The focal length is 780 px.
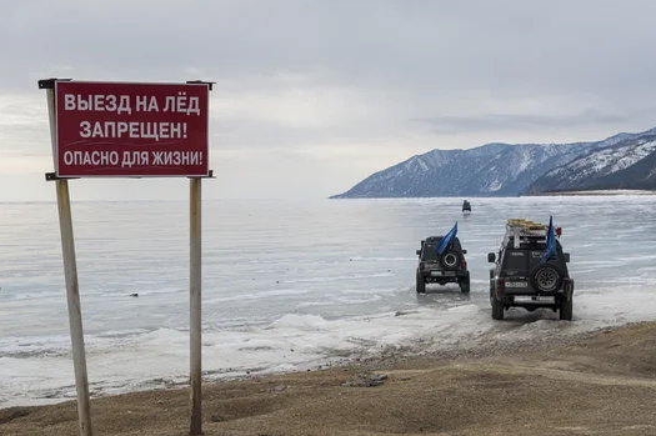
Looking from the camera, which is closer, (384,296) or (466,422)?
(466,422)

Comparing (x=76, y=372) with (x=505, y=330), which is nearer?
(x=76, y=372)

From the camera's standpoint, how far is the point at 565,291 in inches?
666

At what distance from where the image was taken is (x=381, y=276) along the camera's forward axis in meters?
27.9

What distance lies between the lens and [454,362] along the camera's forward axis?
41.3 ft

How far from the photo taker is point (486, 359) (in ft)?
43.2

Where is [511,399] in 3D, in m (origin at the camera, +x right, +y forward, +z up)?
(2.04, 8.63, -2.01)

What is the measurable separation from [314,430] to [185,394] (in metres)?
3.36

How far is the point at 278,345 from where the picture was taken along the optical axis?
49.2ft

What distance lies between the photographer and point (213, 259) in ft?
116

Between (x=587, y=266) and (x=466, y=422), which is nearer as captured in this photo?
(x=466, y=422)

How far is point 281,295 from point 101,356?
9.28 meters

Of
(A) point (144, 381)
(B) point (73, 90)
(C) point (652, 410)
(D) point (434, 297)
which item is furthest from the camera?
(D) point (434, 297)

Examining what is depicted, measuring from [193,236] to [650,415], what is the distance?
4644 millimetres

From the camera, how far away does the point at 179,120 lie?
20.4 ft

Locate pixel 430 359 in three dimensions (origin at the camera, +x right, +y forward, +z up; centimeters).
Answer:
(180, 1363, -248)

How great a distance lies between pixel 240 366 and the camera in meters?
13.3

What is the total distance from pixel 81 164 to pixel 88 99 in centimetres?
50

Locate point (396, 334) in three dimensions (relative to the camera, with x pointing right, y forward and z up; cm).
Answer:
(144, 1625, -243)

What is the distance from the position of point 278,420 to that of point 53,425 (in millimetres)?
2608

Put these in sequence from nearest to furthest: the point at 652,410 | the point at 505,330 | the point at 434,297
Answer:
the point at 652,410, the point at 505,330, the point at 434,297

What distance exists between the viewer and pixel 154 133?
6.12 metres

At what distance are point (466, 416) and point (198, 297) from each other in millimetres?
3281
